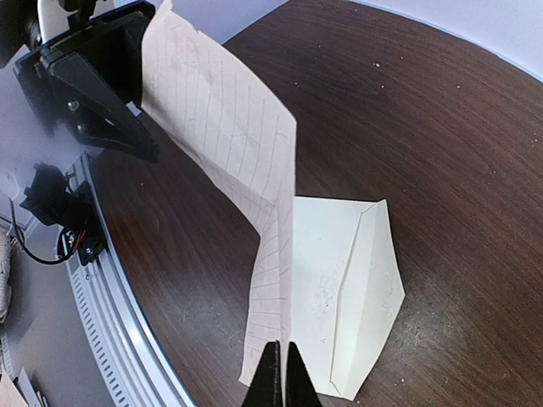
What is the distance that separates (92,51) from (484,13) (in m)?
0.574

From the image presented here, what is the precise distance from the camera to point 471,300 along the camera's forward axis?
0.790 feet

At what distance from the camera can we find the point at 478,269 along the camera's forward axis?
0.826 ft

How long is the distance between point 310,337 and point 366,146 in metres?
0.245

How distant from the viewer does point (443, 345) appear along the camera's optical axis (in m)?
0.232

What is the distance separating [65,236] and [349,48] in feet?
2.196

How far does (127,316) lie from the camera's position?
0.359 meters

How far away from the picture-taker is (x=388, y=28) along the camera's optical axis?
1.510 feet

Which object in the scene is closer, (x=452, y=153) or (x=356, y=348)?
(x=356, y=348)

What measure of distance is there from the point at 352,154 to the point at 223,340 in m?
0.281

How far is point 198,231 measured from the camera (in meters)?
0.385

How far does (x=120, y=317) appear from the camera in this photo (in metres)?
0.362

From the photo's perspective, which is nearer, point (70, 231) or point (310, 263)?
point (310, 263)

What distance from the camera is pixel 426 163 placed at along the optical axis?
0.324 metres

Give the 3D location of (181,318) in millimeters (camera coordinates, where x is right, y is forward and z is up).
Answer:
(-121, 335, -149)

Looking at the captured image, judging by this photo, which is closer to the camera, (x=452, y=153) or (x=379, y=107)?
(x=452, y=153)

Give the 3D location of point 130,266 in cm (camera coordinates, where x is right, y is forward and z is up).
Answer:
(-22.4, 39.8, -10.0)
